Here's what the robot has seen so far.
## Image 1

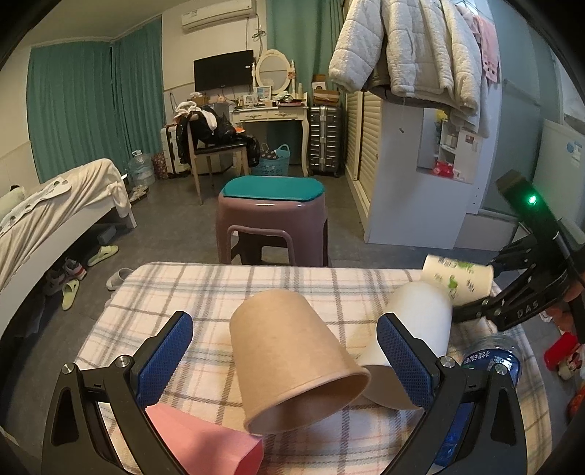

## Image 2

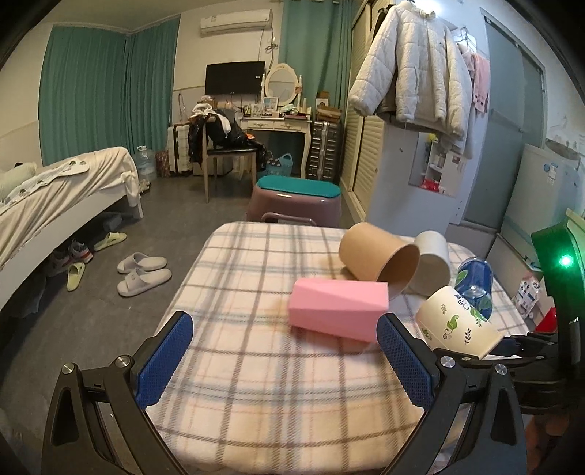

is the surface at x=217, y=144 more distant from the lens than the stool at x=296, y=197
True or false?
true
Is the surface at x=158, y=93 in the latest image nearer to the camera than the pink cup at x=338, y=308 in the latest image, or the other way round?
pink cup at x=338, y=308 in the latest image
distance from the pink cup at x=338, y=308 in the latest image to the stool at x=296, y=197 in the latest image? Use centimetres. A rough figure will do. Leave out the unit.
58
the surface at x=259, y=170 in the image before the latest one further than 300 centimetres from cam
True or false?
false
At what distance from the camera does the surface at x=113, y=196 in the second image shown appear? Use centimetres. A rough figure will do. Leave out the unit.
114
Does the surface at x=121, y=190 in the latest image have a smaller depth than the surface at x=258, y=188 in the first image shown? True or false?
false
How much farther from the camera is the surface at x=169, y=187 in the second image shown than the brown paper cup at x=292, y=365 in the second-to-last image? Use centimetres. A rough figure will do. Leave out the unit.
200
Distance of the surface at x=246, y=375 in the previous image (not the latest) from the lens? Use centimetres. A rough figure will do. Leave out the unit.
12
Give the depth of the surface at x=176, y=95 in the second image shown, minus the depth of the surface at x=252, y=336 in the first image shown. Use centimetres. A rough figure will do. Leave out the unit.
207
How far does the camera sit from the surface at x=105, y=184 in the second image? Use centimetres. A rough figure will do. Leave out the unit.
103
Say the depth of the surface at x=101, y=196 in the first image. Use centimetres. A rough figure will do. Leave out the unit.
105
